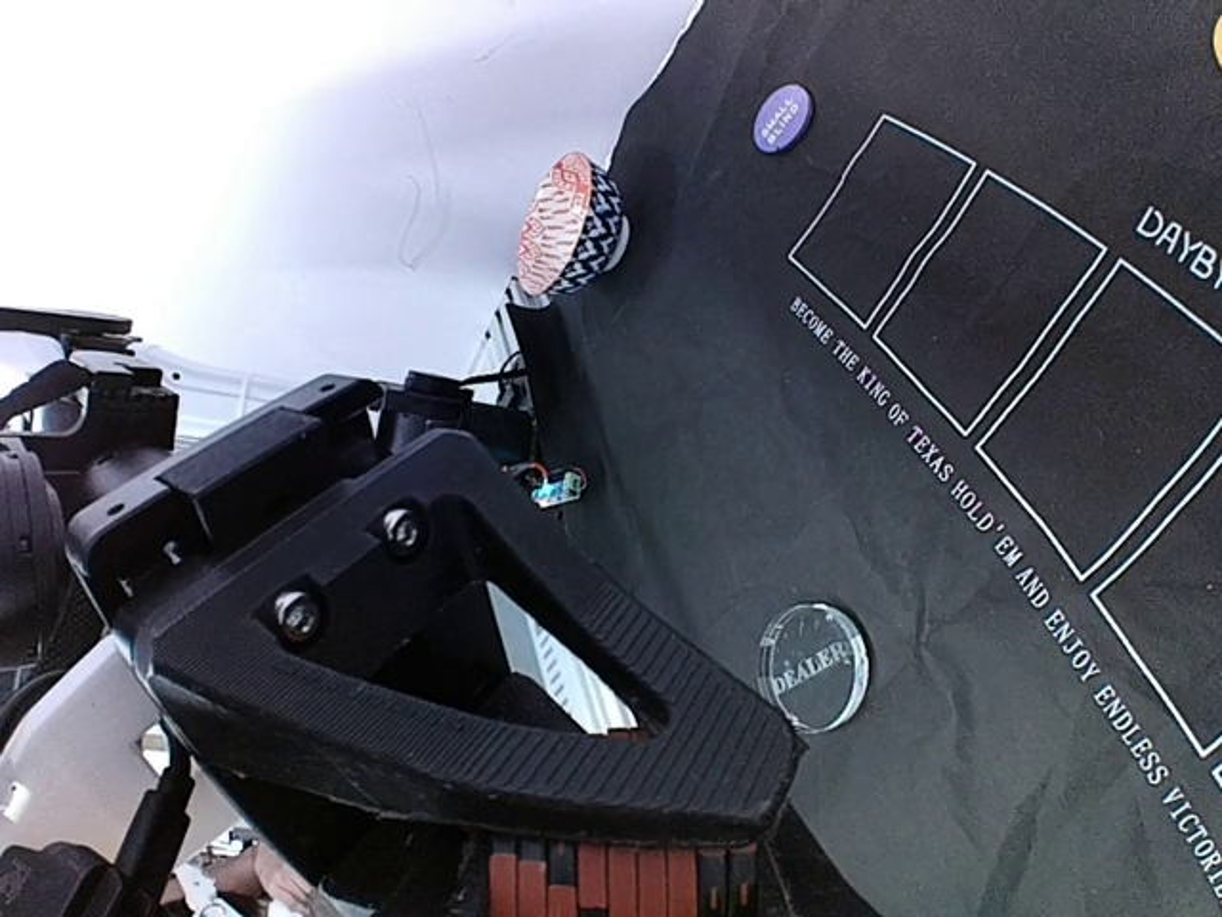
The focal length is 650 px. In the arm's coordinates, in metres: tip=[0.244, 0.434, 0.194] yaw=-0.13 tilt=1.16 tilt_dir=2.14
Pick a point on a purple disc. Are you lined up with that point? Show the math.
Purple disc: pixel (781, 115)
Spot straight below the gripper: (622, 787)
Offset right in the picture ≈ -0.068 m, after correcting for the viewing angle (in raw pixels, the point is right of the landing spot)
Offset up in the picture ≈ 0.323 m
Picture right, in the arm's axes = (cos(yaw), sin(yaw)) = (cos(-0.13), sin(-0.13)) = (0.992, -0.130)
Picture up, in the arm's axes = (-sin(yaw), cos(yaw)) = (0.130, 0.992)
Move = offset right · picture right + offset up · picture up = -0.068 · (0.992, -0.130) + 0.323 · (0.130, 0.992) = (-0.025, 0.329) m
New position = tip + move = (0.244, 0.434) + (-0.025, 0.329) = (0.219, 0.763) m
Distance to move = √((-0.025)² + 0.329²) = 0.330 m
Lined up (within 0.02 m)? 0.330 ≥ 0.02, so no
